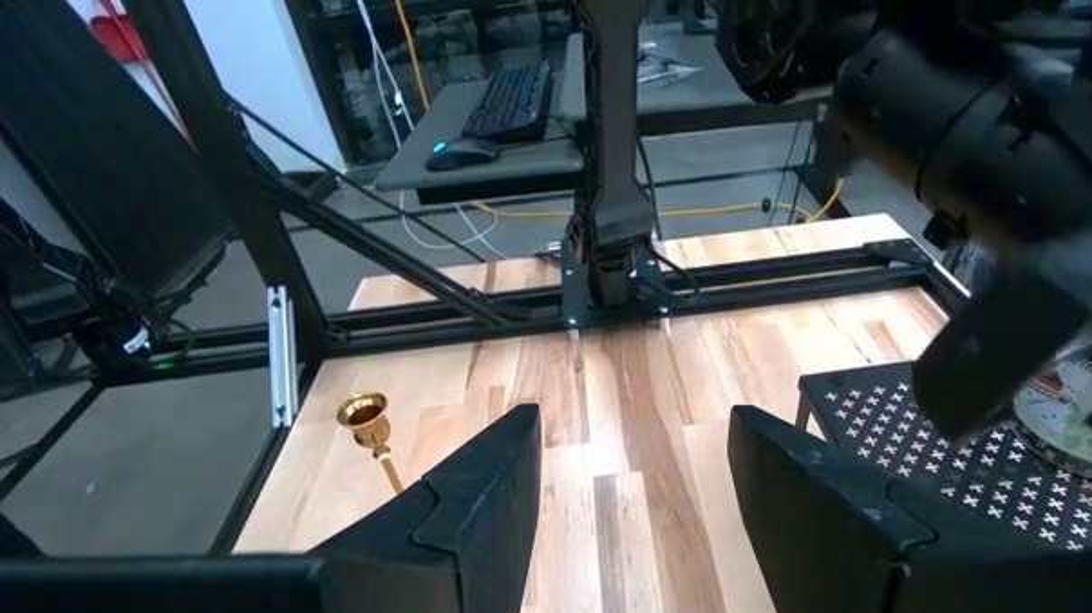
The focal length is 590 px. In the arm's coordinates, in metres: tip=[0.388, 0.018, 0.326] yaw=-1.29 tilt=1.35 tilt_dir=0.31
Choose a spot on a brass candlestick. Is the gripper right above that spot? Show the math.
Brass candlestick: at (364, 409)
Going straight down, the gripper lands: below the picture
Offset right in the picture ~ -0.184 m
Offset up in the picture ~ 0.213 m
Picture right, in the arm's axes = (cos(yaw), sin(yaw)) = (cos(-1.29), sin(-1.29)) = (0.277, -0.961)
Picture up, in the arm's axes = (-sin(yaw), cos(yaw)) = (0.961, 0.277)
Move = offset right * picture right + offset up * picture up = -0.184 * (0.277, -0.961) + 0.213 * (0.961, 0.277) = (0.154, 0.236) m
New position = tip + move = (0.388, 0.018) + (0.154, 0.236) = (0.542, 0.254) m
Distance to move = sqrt(0.154**2 + 0.236**2) = 0.282 m
Lined up (within 0.02 m)? 0.282 >= 0.02, so no
